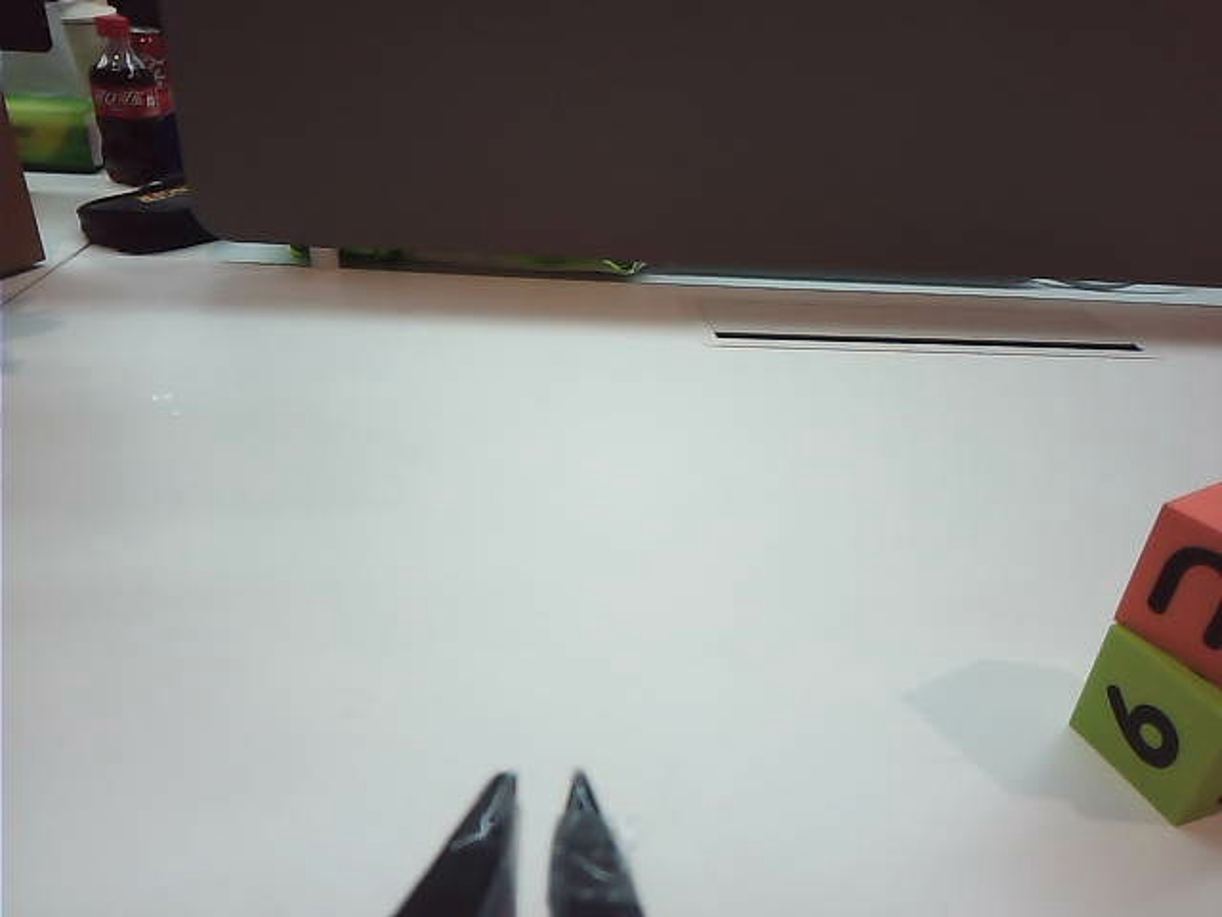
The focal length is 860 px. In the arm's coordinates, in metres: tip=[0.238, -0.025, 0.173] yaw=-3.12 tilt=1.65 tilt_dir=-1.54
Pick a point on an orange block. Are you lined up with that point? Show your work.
Orange block: pixel (1173, 597)
Going straight down, the gripper lands: below the image
Error right in the image ≈ 0.199 m
Error up in the image ≈ 0.183 m
Image right, in the arm's axes = (cos(yaw), sin(yaw)) = (cos(-3.12), sin(-3.12)) = (-1.000, -0.022)
Image up, in the arm's axes = (-sin(yaw), cos(yaw)) = (0.022, -1.000)
Move = error right * image right + error up * image up = 0.199 * (-1.000, -0.022) + 0.183 * (0.022, -1.000) = (-0.195, -0.187) m
New position = tip + move = (0.238, -0.025) + (-0.195, -0.187) = (0.043, -0.212) m
Length of the move = sqrt((-0.195)^2 + (-0.187)^2) = 0.270 m
Lined up (within 0.02 m)? 0.270 >= 0.02, so no
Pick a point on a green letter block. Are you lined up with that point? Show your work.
Green letter block: pixel (1148, 711)
Going straight down, the gripper lands: below the image
Error right in the image ≈ 0.198 m
Error up in the image ≈ 0.173 m
Image right, in the arm's axes = (cos(yaw), sin(yaw)) = (cos(-3.12), sin(-3.12)) = (-1.000, -0.022)
Image up, in the arm's axes = (-sin(yaw), cos(yaw)) = (0.022, -1.000)
Move = error right * image right + error up * image up = 0.198 * (-1.000, -0.022) + 0.173 * (0.022, -1.000) = (-0.194, -0.177) m
New position = tip + move = (0.238, -0.025) + (-0.194, -0.177) = (0.044, -0.202) m
Length of the move = sqrt((-0.194)^2 + (-0.177)^2) = 0.263 m
Lined up (within 0.02 m)? 0.263 >= 0.02, so no
